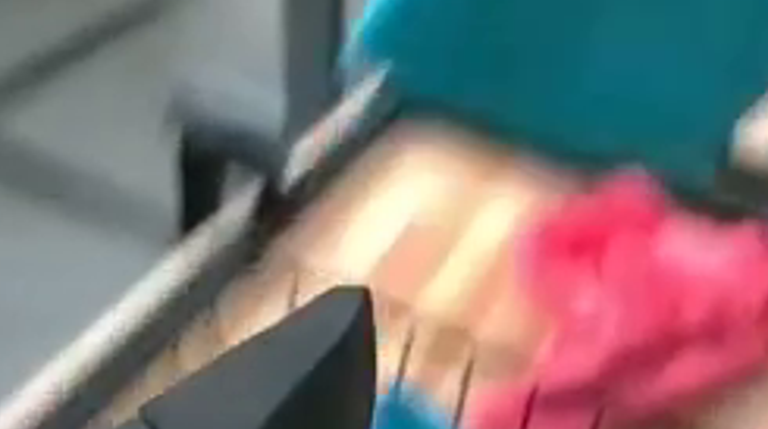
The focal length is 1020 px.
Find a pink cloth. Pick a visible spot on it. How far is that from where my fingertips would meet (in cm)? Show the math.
Where the fingertips would meet: pixel (615, 343), depth ≈ 11.0 cm
Pink cloth: pixel (656, 283), depth ≈ 59.0 cm
Forward = object depth − fingertip depth = 59.0 − 11.0 = 48.0 cm
Right of the fingertips ≈ 6.8 cm
Down from the fingertips ≈ 4.9 cm
Total distance = √(forward² + right² + down²) = √(48.0² + 6.8² + 4.9²) = 48.7 cm
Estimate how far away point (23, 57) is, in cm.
240.4
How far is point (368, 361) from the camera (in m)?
0.102
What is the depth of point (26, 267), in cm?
185.1
